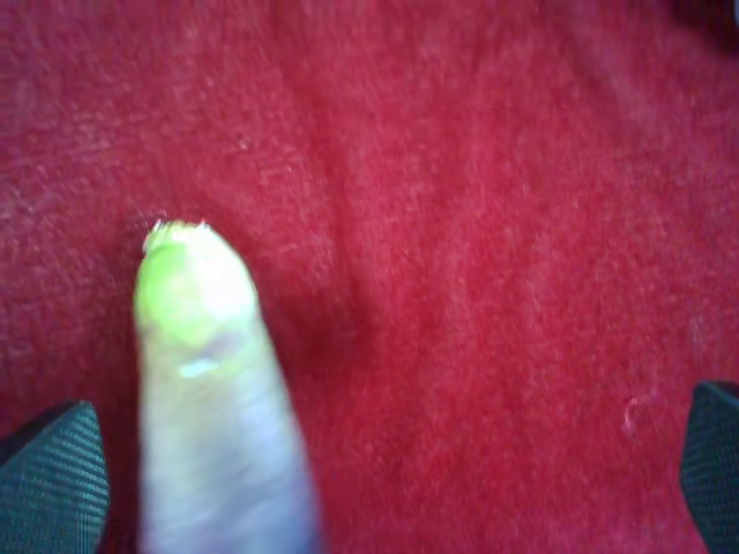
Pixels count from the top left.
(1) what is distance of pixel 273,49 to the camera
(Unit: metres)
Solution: 0.171 m.
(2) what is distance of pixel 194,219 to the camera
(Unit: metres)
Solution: 0.169 m.
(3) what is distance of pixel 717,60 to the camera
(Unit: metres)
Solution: 0.193 m.
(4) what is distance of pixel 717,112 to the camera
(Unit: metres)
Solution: 0.194 m.
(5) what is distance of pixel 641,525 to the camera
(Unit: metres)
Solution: 0.196 m.
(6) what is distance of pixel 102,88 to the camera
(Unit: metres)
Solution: 0.164 m.
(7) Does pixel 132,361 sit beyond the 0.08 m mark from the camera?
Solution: Yes.
